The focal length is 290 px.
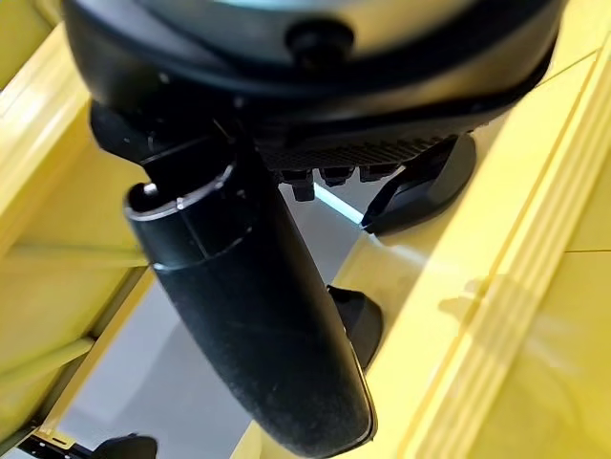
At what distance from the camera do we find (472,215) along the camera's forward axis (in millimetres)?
336

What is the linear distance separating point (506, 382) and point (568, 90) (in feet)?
1.000

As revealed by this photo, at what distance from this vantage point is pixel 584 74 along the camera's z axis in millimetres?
291

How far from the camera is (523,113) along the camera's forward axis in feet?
1.165

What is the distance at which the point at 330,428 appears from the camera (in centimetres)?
8.2

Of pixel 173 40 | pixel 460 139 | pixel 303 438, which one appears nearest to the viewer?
pixel 173 40

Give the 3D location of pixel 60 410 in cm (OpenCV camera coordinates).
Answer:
(-50.1, 35.3, 58.6)

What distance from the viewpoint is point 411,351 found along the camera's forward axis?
0.300 meters

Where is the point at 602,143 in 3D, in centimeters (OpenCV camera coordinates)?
(28.7, -9.1, 27.2)

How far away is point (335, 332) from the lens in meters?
0.073

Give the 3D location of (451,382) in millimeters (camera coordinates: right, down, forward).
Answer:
(122, 119, 239)

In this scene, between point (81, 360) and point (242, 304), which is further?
point (81, 360)

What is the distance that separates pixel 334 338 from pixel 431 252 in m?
0.339

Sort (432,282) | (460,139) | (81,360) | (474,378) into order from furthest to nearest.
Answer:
(81,360)
(460,139)
(432,282)
(474,378)

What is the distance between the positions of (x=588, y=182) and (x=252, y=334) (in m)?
0.355

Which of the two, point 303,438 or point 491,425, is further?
point 491,425

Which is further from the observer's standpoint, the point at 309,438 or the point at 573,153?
the point at 573,153

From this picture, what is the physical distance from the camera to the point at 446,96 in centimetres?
5.3

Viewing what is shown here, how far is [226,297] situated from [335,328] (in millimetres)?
29

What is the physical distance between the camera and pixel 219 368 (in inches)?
2.77

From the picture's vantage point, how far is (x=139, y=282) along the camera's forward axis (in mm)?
603

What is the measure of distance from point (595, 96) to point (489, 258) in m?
0.189

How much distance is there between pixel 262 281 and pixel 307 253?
0.014 metres
